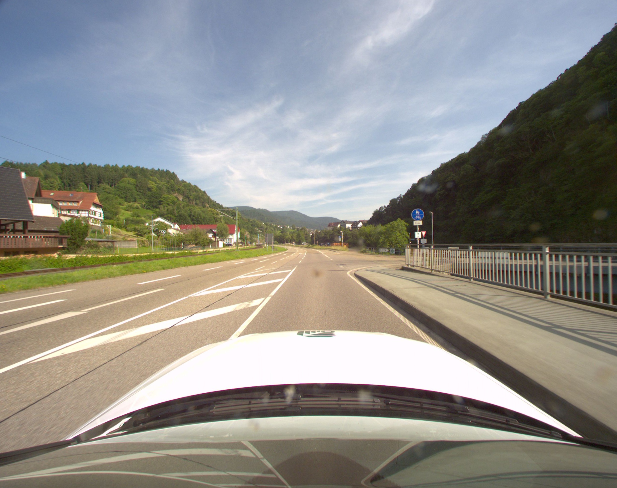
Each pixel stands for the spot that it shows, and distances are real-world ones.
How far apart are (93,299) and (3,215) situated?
24572 millimetres

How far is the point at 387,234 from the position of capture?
4587 cm

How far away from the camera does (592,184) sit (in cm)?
6590

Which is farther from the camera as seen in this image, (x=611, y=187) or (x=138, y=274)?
(x=611, y=187)

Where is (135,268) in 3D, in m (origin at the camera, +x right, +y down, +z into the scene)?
(-10.52, 1.51, 13.68)

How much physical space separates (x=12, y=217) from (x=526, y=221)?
109521 mm

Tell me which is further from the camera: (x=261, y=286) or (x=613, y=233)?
(x=613, y=233)

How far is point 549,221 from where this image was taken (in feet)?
227

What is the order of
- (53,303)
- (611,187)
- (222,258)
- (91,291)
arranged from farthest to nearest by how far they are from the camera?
(611,187), (222,258), (91,291), (53,303)

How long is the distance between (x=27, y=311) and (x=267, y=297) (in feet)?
19.2

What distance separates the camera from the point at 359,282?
8.99 meters

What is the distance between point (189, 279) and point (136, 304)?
199 inches

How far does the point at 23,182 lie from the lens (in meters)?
23.5

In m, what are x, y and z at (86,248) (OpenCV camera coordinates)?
(-33.42, 0.88, 34.13)

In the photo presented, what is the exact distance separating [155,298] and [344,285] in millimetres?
6166

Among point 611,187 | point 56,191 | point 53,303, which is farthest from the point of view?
point 56,191

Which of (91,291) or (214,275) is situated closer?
(91,291)

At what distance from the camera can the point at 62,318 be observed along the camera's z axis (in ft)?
16.6

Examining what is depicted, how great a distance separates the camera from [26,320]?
16.5ft

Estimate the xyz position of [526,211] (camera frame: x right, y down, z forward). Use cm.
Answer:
(6765, -979, 7295)

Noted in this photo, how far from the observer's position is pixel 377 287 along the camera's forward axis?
7589 mm

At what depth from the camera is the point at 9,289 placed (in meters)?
7.80

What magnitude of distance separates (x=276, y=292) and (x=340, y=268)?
767cm
